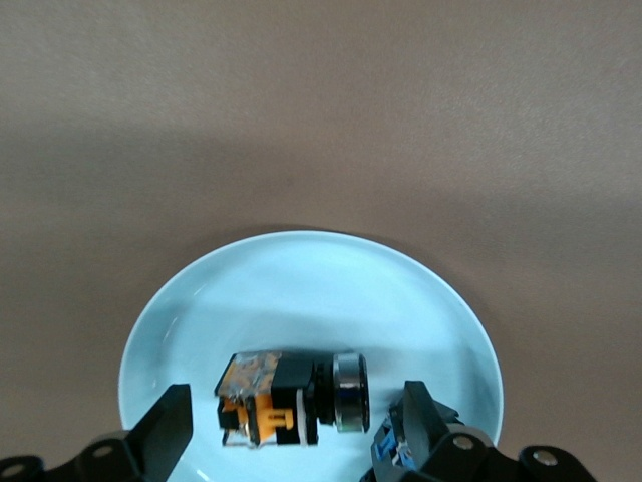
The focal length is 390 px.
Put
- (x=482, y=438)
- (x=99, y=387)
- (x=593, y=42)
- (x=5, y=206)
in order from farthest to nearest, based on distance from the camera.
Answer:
(x=99, y=387)
(x=5, y=206)
(x=593, y=42)
(x=482, y=438)

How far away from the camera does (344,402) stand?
169 millimetres

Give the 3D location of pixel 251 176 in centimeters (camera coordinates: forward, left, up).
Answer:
(17.8, 3.3, 3.2)

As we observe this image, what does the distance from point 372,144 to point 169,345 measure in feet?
0.462

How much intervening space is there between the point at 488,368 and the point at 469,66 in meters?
0.136

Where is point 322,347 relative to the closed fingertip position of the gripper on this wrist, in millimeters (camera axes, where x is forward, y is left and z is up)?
(33, -9, 10)

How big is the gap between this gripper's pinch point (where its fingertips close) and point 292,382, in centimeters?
0.6

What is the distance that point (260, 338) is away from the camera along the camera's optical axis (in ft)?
0.646

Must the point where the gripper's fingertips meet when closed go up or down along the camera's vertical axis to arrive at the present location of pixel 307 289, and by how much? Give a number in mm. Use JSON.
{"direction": "up", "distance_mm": 41}

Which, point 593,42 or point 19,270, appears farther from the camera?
point 19,270

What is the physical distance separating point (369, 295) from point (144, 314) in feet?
0.342

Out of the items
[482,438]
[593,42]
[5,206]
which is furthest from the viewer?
[5,206]

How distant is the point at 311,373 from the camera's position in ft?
0.579

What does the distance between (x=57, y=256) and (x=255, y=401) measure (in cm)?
12.2

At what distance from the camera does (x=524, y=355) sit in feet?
0.645

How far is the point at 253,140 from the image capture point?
0.572 feet

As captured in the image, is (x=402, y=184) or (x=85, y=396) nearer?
(x=402, y=184)

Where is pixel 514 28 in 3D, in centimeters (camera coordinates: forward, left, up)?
(16.0, -7.9, 9.0)

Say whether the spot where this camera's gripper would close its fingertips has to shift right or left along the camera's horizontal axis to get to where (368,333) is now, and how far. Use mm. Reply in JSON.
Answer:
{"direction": "right", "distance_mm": 33}

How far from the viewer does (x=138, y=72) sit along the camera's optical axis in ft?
0.553

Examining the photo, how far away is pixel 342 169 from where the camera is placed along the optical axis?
6.94 inches

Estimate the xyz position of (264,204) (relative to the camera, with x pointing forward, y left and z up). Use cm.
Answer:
(18.1, 2.8, 1.9)

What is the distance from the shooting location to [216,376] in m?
0.202

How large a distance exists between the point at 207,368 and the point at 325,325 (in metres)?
0.066

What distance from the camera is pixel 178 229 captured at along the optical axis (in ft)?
0.609

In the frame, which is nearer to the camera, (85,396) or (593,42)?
(593,42)

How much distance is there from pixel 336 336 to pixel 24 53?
0.623 feet
